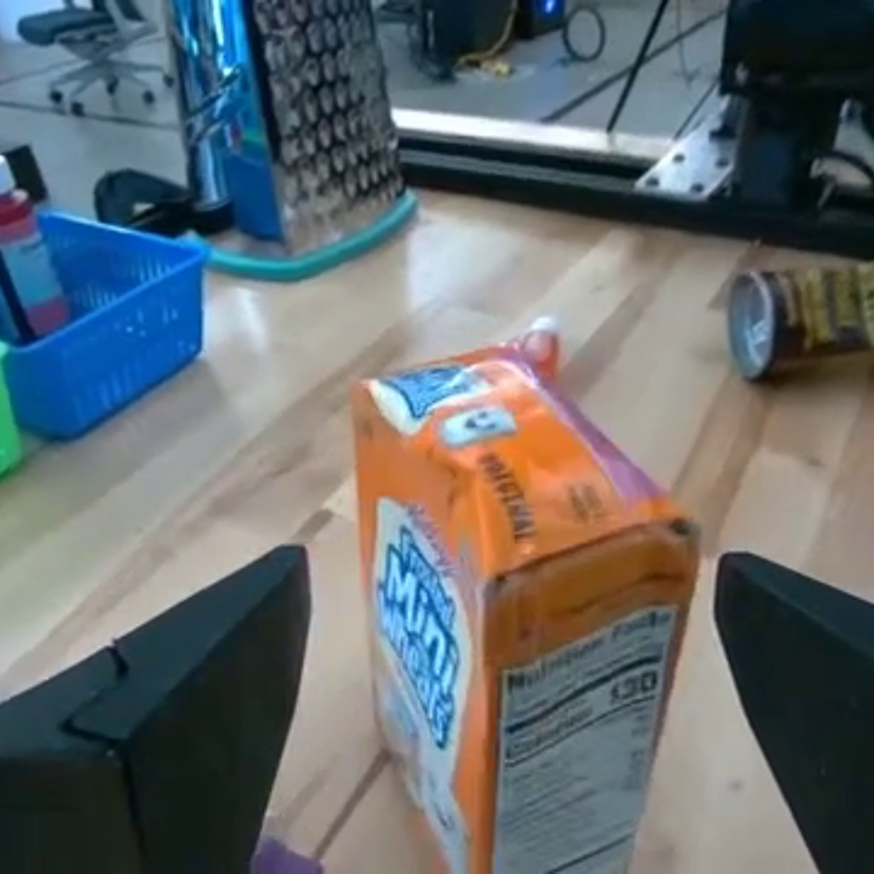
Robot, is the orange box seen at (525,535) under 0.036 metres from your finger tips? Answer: yes
